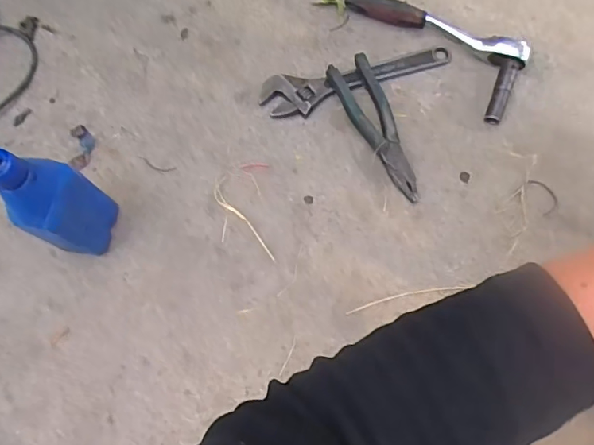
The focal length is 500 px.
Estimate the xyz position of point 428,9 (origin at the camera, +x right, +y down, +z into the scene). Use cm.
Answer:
(17.2, -27.9, 64.4)

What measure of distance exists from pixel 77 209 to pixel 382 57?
0.402m

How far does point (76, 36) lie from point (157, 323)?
38.7 centimetres

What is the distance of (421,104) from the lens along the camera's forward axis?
0.610m

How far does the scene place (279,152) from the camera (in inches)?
23.69

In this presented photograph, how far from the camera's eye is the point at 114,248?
22.77 inches

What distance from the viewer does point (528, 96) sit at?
2.009 feet

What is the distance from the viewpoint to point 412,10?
61.5cm

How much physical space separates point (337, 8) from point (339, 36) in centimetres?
3.6

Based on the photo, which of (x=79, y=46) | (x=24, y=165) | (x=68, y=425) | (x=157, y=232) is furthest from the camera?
(x=79, y=46)

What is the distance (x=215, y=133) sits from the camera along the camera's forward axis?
2.010 ft

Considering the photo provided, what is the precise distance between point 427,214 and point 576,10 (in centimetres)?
34.7

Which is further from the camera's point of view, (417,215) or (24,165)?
(417,215)

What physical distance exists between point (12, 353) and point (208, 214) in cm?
25.4

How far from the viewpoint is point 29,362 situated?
1.782 ft

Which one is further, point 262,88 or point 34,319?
point 262,88

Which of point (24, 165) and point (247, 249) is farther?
point (247, 249)

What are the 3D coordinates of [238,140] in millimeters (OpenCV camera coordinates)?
(-70, -100, 607)

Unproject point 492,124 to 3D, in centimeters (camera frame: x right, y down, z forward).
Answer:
(23.9, -12.0, 59.9)

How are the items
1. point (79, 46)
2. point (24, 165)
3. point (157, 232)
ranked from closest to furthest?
point (24, 165)
point (157, 232)
point (79, 46)

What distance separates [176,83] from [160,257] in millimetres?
221

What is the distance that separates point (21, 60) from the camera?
635mm

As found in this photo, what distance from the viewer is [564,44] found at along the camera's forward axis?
0.625m
